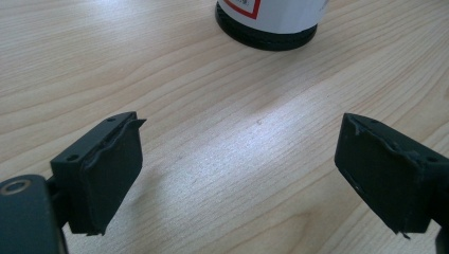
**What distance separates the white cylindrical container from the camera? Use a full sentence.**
The distance between the camera and the white cylindrical container comes out to 15.5 cm.

